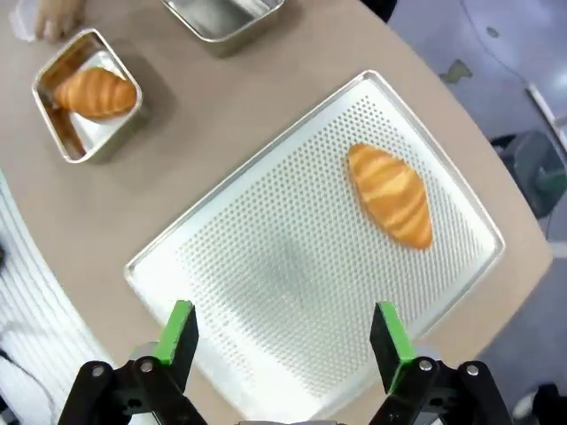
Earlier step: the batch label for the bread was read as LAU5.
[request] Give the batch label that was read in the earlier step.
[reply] LAU5
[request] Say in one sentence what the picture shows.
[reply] A gripper with green-lined fingers is held over a table with a perforated metal tray holding one croissant-like bread, and a small metal container holding another.
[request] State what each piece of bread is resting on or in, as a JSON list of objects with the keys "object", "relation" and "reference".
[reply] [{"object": "croissant-like bread", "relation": "on", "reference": "perforated metal tray"}, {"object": "croissant-like bread", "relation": "in", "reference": "small metal container"}]
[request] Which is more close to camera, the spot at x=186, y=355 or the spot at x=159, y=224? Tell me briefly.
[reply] The spot at x=186, y=355 is closer to the camera.
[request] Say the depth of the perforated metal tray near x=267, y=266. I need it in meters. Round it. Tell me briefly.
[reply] Roughly 0.37 meters.
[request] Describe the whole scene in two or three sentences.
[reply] A brown table seen from above holds a large perforated metal tray with a golden croissant-like bread on it. Near the top left, a small metal container holds another piece of bread, and a second metal container is partly visible at the top edge. Two black gripper fingers with green pads reach in from the bottom, and a grey floor shows at the right.
